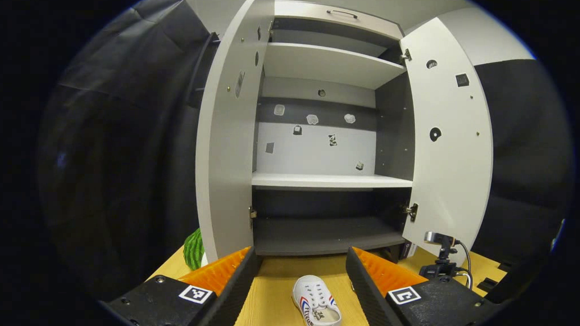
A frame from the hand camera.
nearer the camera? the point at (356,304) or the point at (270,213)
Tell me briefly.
The point at (356,304), by the look of it.
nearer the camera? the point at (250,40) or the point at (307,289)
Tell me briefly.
The point at (250,40), by the look of it.
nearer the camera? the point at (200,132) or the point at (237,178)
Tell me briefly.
The point at (200,132), by the look of it.
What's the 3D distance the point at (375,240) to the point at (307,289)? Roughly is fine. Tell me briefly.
Around 10 inches.
